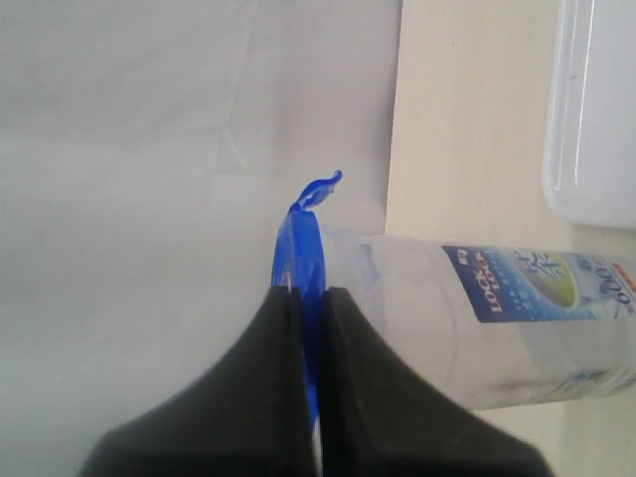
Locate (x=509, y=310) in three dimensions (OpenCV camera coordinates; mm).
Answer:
(74, 36, 190)

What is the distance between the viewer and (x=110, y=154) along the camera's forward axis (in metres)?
0.453

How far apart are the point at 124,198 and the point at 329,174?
0.655 feet

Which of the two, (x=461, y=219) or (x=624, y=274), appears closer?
(x=624, y=274)

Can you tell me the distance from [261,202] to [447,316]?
329mm

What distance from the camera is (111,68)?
450 millimetres

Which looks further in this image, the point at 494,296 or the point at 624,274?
the point at 624,274

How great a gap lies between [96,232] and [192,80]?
166 mm

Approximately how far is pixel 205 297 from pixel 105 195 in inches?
5.22

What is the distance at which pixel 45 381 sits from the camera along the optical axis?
17.24 inches

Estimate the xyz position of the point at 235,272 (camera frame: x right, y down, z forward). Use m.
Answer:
(-0.080, 0.056, 0.484)

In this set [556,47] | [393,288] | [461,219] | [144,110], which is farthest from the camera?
[144,110]

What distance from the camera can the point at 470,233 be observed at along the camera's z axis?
378 mm

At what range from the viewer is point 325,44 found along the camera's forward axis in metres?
0.498

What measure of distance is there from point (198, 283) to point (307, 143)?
17.7cm

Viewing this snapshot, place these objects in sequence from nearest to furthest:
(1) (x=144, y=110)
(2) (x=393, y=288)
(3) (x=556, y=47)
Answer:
(2) (x=393, y=288)
(3) (x=556, y=47)
(1) (x=144, y=110)

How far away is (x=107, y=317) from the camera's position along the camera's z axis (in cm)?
45.3

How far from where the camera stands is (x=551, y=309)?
197 millimetres

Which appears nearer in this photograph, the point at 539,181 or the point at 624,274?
the point at 624,274

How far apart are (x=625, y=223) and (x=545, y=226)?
5.8 centimetres

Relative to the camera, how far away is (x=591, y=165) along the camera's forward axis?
0.893 feet

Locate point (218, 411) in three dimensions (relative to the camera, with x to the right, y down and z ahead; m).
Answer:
(-0.013, 0.026, 0.064)

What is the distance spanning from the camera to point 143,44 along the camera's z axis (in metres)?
0.455
